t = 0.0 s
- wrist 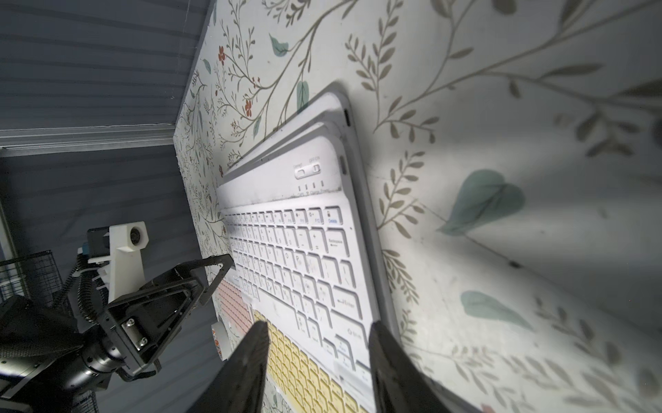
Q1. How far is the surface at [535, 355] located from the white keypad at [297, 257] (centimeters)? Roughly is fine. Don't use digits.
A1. thirteen centimetres

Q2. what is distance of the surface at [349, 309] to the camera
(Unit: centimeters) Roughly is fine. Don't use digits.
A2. fourteen centimetres

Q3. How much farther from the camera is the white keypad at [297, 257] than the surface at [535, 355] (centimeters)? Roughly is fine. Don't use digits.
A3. ten centimetres

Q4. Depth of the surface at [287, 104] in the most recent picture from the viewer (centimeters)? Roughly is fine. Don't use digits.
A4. sixteen centimetres

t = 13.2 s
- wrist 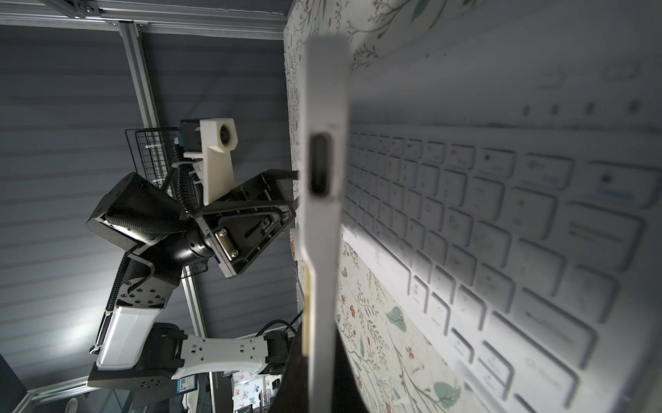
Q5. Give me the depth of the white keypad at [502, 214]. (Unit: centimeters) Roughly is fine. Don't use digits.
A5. nine centimetres

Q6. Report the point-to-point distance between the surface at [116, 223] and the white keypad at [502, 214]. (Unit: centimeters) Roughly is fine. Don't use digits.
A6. thirty centimetres

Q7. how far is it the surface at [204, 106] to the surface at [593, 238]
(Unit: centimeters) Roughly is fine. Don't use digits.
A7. seventy-six centimetres

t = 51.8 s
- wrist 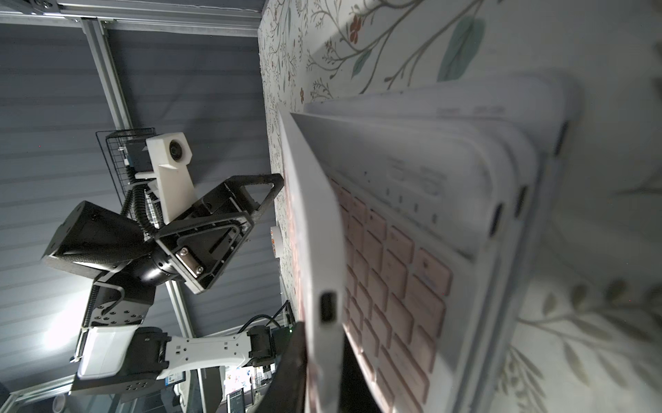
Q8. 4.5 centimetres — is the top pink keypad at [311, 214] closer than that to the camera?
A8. no

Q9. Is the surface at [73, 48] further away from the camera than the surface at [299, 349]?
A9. yes

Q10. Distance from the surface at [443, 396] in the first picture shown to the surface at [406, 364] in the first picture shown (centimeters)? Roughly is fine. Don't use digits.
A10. seven centimetres

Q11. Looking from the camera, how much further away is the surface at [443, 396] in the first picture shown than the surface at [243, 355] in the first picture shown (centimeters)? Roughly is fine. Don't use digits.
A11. four centimetres

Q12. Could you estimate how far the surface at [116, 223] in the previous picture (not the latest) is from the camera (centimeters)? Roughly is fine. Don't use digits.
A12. twenty-three centimetres

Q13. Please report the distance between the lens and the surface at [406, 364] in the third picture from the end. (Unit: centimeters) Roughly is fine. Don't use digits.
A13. seven centimetres

